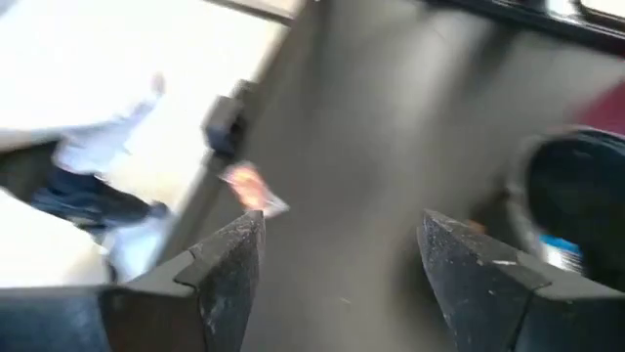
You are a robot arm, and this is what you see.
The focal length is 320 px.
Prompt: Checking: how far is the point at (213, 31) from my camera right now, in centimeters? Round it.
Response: 47 centimeters

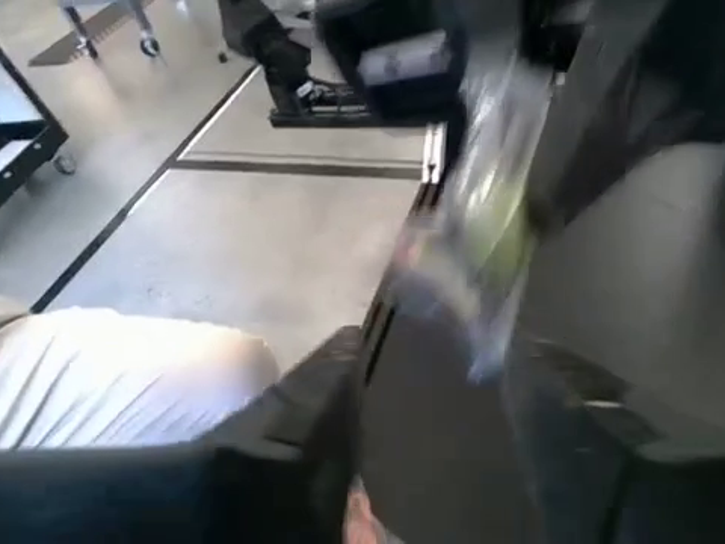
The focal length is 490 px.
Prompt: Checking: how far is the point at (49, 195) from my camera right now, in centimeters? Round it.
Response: 245 centimeters

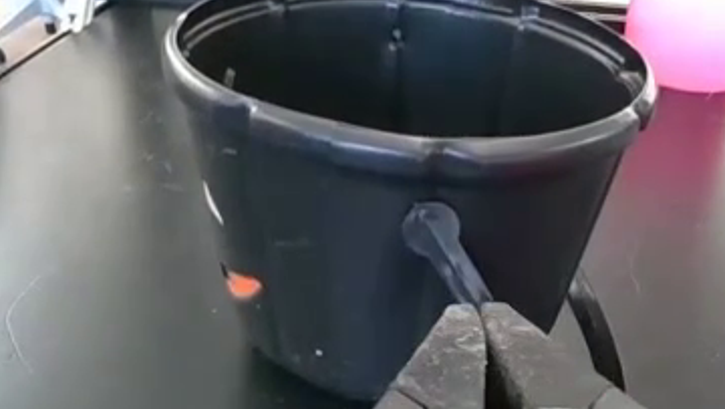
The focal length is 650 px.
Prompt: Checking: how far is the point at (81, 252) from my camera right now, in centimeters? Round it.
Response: 35 centimeters

